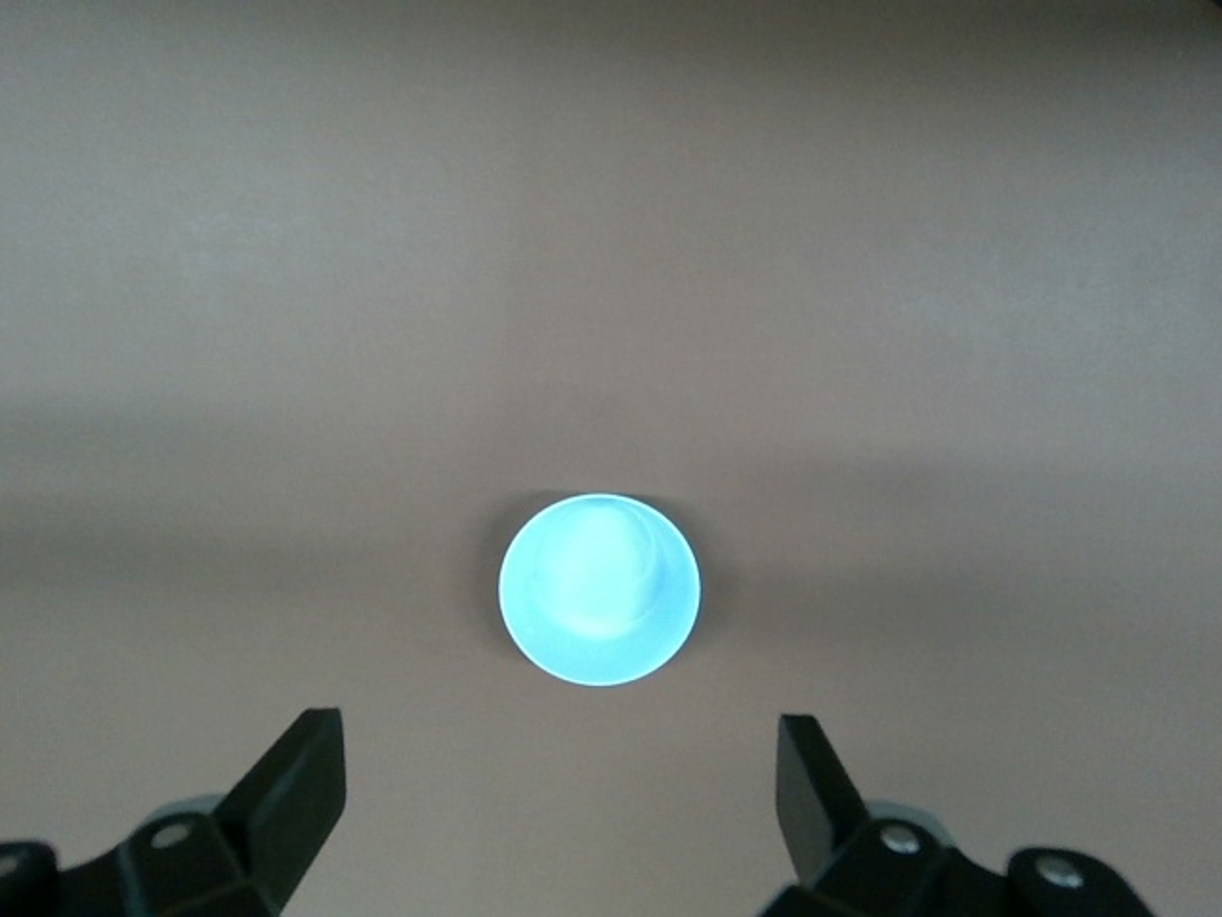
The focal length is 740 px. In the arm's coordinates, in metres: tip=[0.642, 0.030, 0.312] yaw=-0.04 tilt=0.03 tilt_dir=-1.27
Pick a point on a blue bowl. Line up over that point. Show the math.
Blue bowl: pixel (602, 587)
Spot straight below the gripper: (588, 497)
Offset right in the image ≈ 0.008 m
Offset up in the image ≈ -0.067 m
Image right, in the arm's axes = (cos(yaw), sin(yaw)) = (cos(-0.04), sin(-0.04)) = (0.999, -0.040)
Image up, in the arm's axes = (-sin(yaw), cos(yaw)) = (0.040, 0.999)
Move = offset right · image right + offset up · image up = 0.008 · (0.999, -0.040) + (-0.067) · (0.040, 0.999) = (0.005, -0.067) m
Goal = tip + move = (0.642, 0.030) + (0.005, -0.067) = (0.647, -0.037) m
Distance to move = √(0.005² + (-0.067)²) = 0.067 m
Lined up before moving (within 0.02 m)? 0.067 ≥ 0.02, so no
